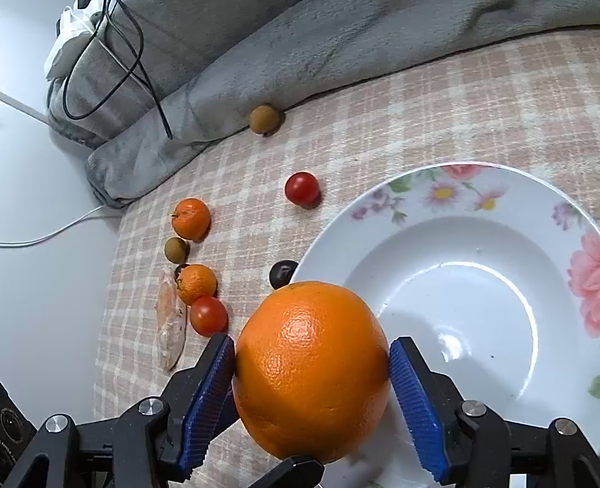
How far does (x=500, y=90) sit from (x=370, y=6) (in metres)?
0.12

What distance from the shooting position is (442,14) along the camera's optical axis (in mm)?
190

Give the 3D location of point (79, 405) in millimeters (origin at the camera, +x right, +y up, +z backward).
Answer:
(-338, -241, -384)

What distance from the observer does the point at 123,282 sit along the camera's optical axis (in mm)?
422

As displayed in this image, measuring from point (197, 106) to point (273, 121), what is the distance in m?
0.09

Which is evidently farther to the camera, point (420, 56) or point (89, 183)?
point (89, 183)

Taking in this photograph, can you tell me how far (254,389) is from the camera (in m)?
0.11

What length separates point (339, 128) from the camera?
0.26 metres

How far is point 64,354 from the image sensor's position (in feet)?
1.29

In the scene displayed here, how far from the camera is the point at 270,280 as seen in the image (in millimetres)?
232

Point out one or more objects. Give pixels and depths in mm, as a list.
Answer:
- flowered plate [594, 288]: 98 mm
- big orange [311, 370]: 104 mm

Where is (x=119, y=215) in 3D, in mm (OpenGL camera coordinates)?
(-317, 52, -527)

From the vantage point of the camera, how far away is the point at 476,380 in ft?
0.44

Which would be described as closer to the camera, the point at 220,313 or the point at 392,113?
the point at 392,113

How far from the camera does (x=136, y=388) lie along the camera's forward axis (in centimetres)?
32.1

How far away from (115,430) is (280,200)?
0.23 metres

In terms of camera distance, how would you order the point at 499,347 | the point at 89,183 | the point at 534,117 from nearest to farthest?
the point at 499,347 < the point at 534,117 < the point at 89,183

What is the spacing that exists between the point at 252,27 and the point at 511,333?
0.33 meters
